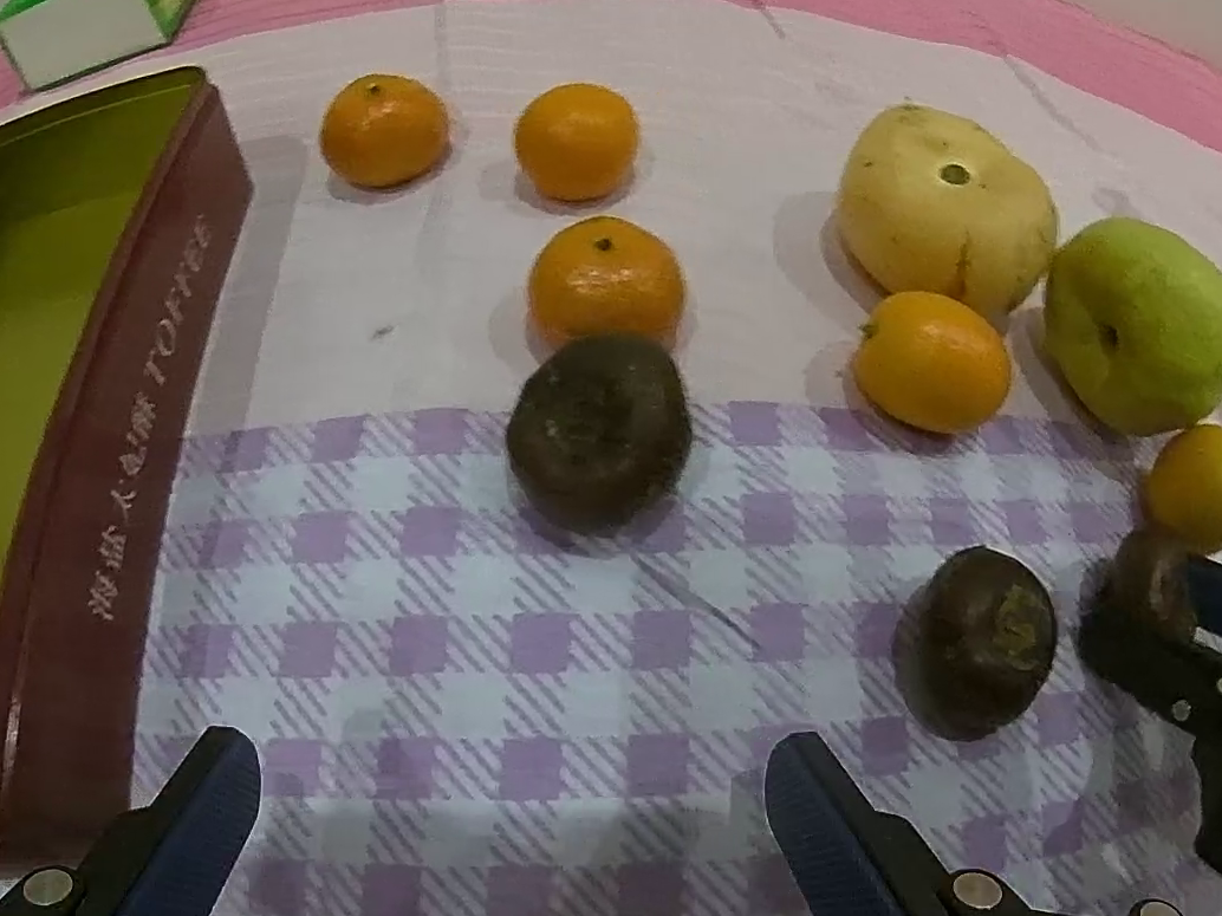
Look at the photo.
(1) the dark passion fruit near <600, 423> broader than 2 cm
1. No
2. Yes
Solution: 2
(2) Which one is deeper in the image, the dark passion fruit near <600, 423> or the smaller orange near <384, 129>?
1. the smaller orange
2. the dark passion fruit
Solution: 1
